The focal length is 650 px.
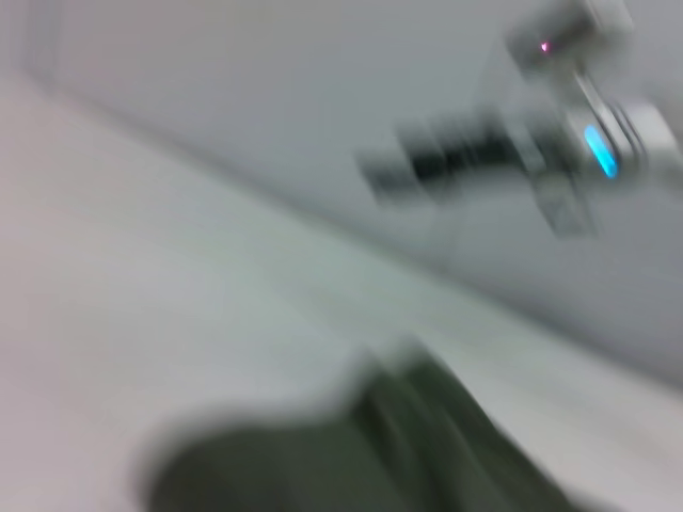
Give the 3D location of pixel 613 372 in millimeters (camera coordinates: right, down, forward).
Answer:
(306, 123, 721)

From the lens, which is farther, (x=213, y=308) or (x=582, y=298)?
(x=582, y=298)

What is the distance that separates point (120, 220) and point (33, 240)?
0.11 m

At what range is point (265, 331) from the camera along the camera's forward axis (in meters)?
0.51

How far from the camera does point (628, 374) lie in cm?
73.2

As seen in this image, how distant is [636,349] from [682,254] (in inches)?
4.89

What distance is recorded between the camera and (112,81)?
3.302 feet

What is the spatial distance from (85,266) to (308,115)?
1.540ft

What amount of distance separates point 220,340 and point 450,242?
0.47 metres

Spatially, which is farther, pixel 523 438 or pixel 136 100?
pixel 136 100

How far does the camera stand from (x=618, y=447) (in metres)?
0.55

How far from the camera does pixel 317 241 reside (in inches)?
30.79

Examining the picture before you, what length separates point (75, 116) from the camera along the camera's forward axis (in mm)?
921

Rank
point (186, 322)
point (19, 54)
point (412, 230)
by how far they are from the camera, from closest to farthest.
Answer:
point (186, 322) → point (412, 230) → point (19, 54)

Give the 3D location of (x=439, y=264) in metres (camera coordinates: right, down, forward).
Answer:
(0.138, 0.004, 0.854)

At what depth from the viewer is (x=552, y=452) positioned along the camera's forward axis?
1.581 feet

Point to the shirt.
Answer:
[374, 449]

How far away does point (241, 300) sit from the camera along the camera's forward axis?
0.55m
